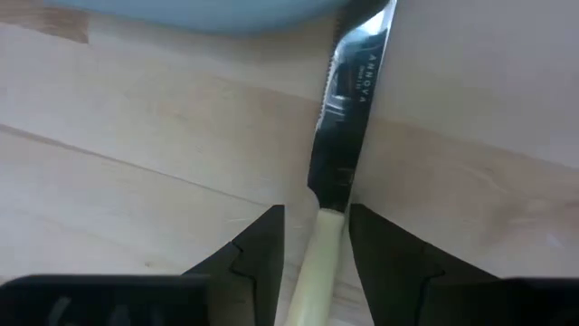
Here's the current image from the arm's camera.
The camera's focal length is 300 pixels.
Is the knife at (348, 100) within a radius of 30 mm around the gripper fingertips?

No.

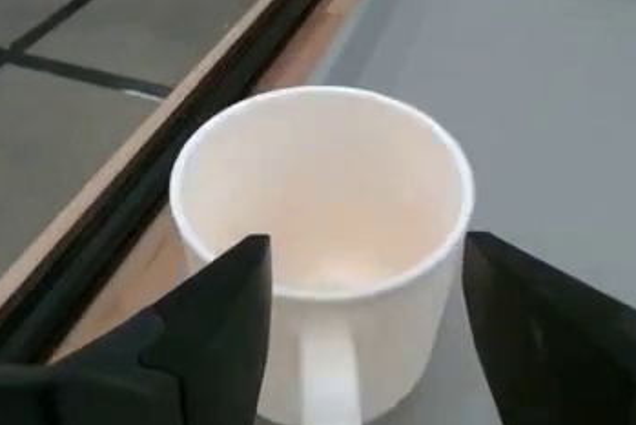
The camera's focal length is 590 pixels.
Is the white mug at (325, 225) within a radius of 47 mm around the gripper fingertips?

No.

